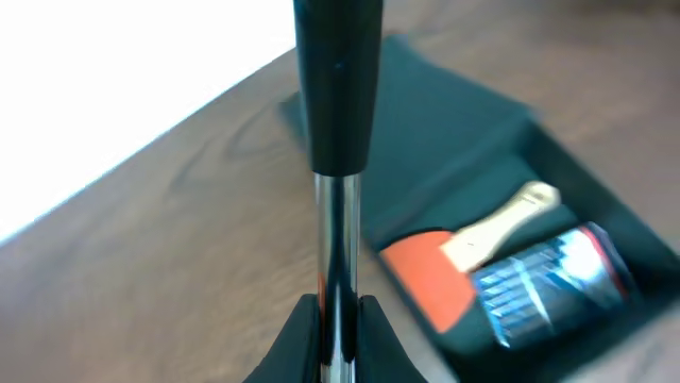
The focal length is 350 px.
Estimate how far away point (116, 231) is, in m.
0.477
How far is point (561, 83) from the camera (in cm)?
41.2
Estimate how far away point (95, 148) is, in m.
0.473
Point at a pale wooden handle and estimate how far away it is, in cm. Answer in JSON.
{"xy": [473, 245], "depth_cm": 35.1}
